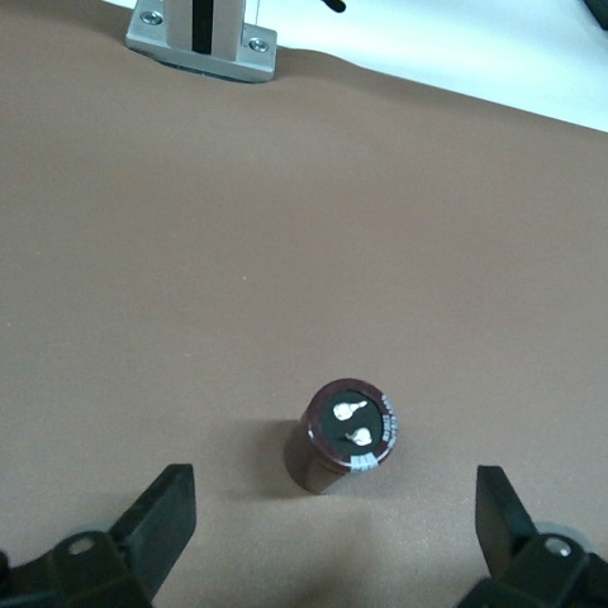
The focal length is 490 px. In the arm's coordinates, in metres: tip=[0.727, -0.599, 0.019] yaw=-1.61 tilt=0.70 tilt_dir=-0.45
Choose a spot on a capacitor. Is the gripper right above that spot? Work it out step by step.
Capacitor: pixel (343, 436)
Spot straight below the gripper: (335, 495)
Offset right in the picture ~ -0.004 m
Offset up in the picture ~ 0.013 m
Picture right, in the arm's axes = (cos(yaw), sin(yaw)) = (cos(-1.61), sin(-1.61)) = (-0.039, -0.999)
Picture up, in the arm's axes = (-sin(yaw), cos(yaw)) = (0.999, -0.039)
Move = offset right * picture right + offset up * picture up = -0.004 * (-0.039, -0.999) + 0.013 * (0.999, -0.039) = (0.013, 0.003) m
Goal = tip + move = (0.727, -0.599) + (0.013, 0.003) = (0.740, -0.596) m
Distance to move = sqrt(0.013**2 + 0.003**2) = 0.013 m
Lined up (within 0.02 m)? 0.013 < 0.02, so yes
